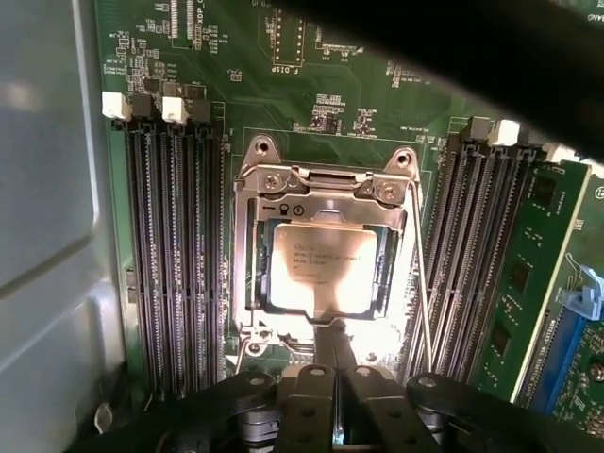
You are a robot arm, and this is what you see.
the camera and point x=377, y=159 more than 0.21 m apart? Yes or no? No.
i need the depth for point x=72, y=311
Round it. Approximately 0.14 m.
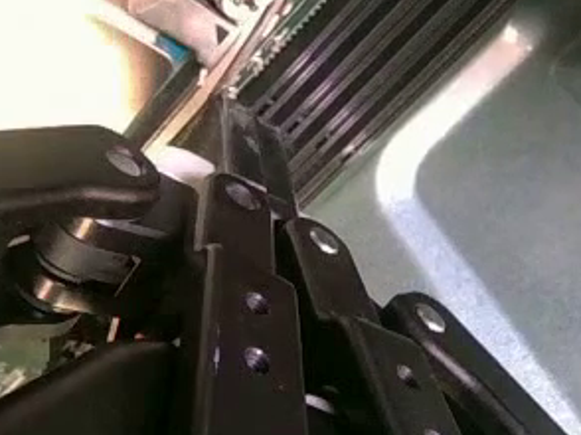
the camera and point x=491, y=384 more than 0.05 m apart? Yes or no? Yes.
i need the depth for point x=506, y=240
Round it. Approximately 0.18 m.
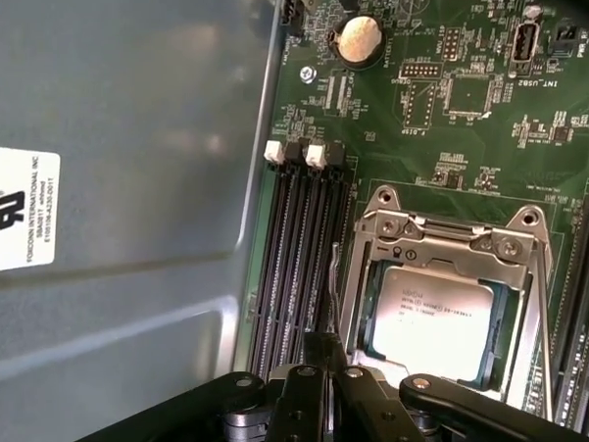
the camera and point x=197, y=409 more than 0.19 m apart? Yes or no? No.
i need the depth for point x=451, y=63
Round it. Approximately 0.16 m.
